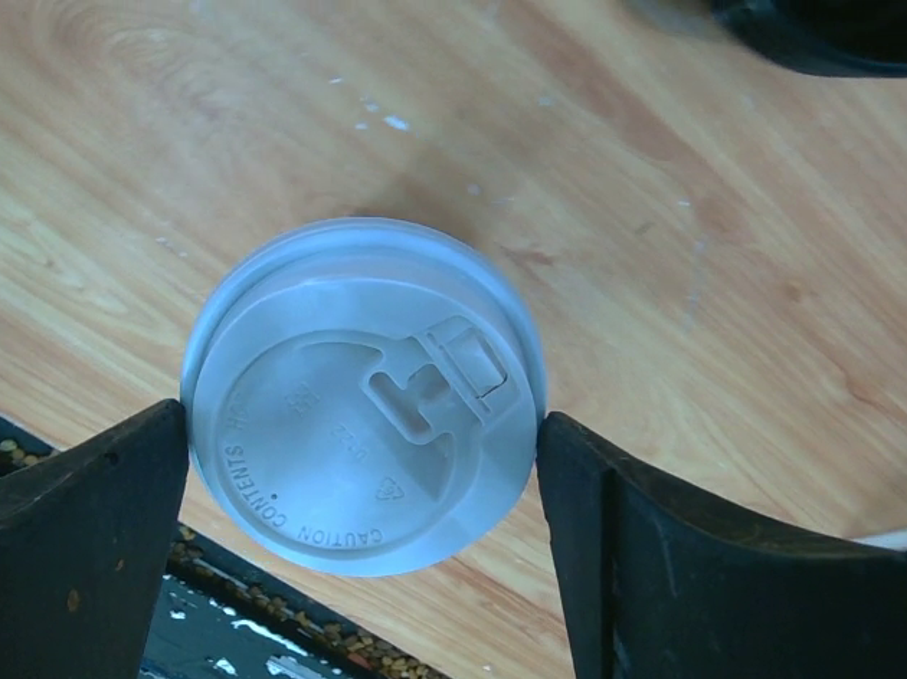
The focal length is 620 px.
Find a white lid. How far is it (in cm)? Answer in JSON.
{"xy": [362, 396], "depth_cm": 13.3}
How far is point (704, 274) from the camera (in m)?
0.251
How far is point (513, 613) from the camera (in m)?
0.324
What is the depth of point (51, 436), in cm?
28.5
